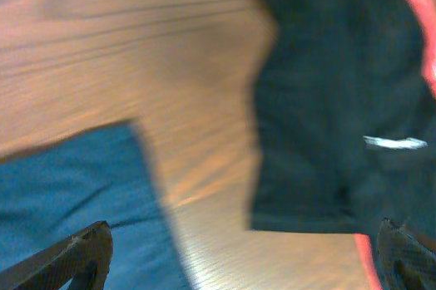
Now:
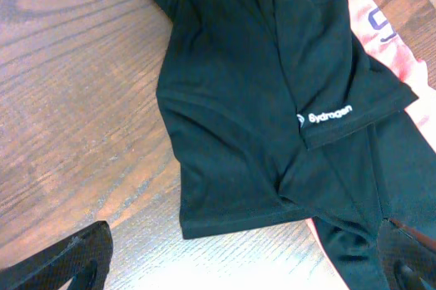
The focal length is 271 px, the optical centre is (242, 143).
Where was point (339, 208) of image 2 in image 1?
hidden
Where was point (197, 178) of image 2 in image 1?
[272, 175]
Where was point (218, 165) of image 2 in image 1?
[291, 167]
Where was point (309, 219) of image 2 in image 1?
[362, 236]
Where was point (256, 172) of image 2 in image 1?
[323, 181]
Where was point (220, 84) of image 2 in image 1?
[306, 94]
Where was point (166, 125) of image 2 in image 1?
[250, 120]
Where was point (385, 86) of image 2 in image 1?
out of view
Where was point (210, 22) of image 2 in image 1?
[307, 37]
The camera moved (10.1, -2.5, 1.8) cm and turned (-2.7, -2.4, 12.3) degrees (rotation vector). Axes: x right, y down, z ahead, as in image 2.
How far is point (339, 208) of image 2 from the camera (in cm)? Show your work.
In image 1: hidden, so can't triangulate
Depth ≈ 29.8 cm
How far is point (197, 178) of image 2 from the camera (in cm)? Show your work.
In image 1: (272, 175)
Lens distortion: small
With the camera's turn undone = (272, 175) rotated by (2.7, 2.4, -12.3) degrees = (288, 154)
Parallax in x = 288 − 197 = 91 px
Pixels from centre = 288 − 242 = 46 px
Depth = (focal length × move right − pixels from centre × move ahead) / parallax = (271 × 10.1 − 46 × 1.8) / 91 = (2737.1 − 82.8) / 91 = 2654.3 / 91 = 29.2 cm
